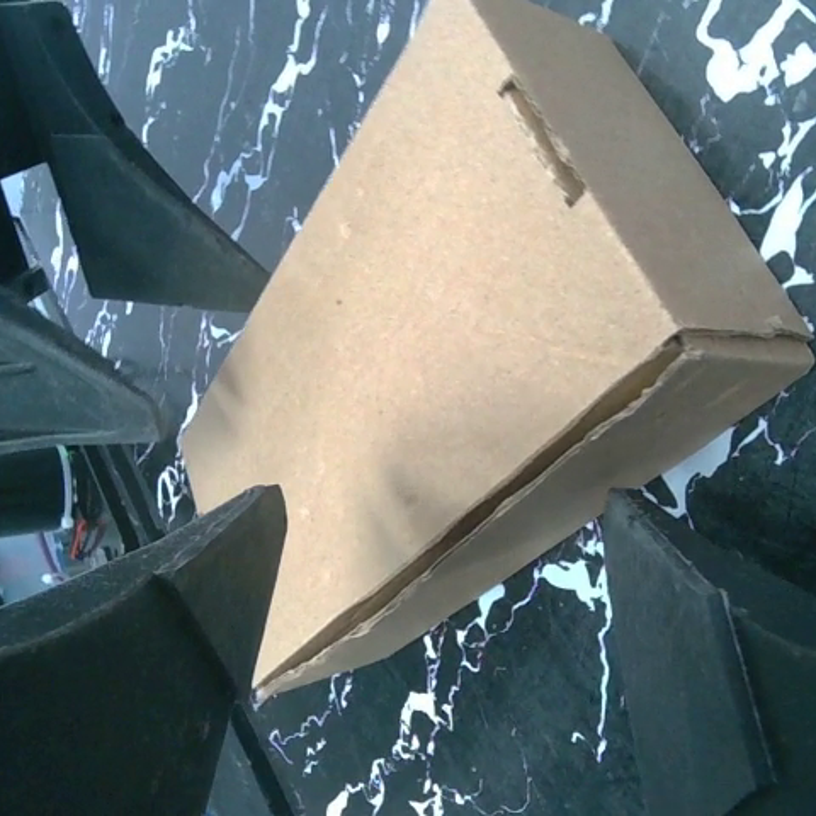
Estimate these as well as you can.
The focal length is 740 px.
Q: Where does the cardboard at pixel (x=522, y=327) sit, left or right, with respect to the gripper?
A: right
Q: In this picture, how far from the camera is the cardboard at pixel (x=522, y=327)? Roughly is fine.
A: 5 inches
